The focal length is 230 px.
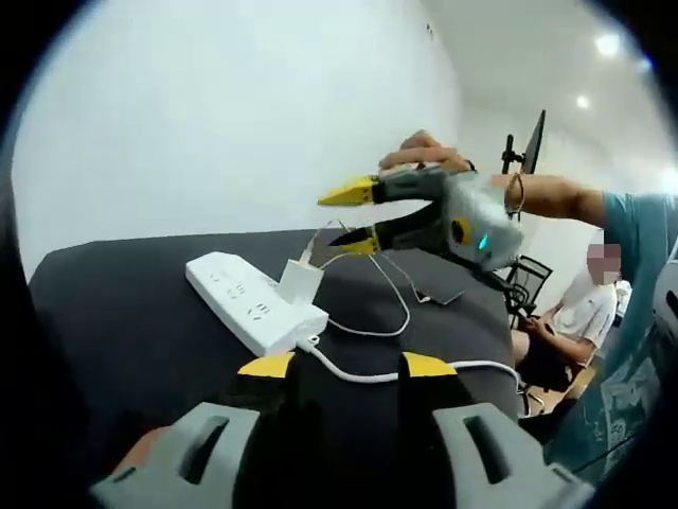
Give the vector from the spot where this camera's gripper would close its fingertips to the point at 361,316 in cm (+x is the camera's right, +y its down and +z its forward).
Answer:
(3.1, 4.1, 20.3)

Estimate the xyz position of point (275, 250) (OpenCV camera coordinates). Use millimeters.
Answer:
(-156, -10, 506)

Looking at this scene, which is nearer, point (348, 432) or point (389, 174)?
point (348, 432)

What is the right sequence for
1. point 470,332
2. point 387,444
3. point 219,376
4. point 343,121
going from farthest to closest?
1. point 343,121
2. point 470,332
3. point 219,376
4. point 387,444

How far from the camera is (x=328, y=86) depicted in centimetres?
58.1

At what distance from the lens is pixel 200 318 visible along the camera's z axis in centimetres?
22.0

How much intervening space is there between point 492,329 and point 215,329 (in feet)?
1.535

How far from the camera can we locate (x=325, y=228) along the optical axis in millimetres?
865

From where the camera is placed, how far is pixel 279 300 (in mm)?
249

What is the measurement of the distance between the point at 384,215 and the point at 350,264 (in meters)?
0.747

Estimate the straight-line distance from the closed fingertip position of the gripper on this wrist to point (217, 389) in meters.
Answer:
0.123

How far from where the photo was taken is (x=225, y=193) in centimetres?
49.5

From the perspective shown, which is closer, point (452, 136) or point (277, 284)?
point (277, 284)

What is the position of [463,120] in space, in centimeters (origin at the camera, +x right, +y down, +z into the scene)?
(135.9, -152.0, 191.7)

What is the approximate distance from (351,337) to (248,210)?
46.5 centimetres

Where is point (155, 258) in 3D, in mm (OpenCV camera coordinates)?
(-343, 5, 302)

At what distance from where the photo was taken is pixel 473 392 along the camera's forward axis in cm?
19.3

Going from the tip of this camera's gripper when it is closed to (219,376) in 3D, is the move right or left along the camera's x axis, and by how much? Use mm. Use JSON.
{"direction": "left", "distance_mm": 108}

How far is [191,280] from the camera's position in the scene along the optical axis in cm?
26.7

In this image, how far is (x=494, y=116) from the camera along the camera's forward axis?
169.8 centimetres

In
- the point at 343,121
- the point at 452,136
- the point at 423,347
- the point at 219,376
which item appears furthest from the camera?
the point at 452,136

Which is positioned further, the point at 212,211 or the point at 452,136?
the point at 452,136

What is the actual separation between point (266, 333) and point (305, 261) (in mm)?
96

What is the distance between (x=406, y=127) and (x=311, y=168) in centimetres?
70.7

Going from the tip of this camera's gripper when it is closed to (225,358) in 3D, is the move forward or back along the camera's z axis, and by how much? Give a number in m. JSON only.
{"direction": "forward", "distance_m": 0.055}

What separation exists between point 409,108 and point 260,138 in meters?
0.918

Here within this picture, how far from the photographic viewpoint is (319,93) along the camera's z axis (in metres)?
0.571
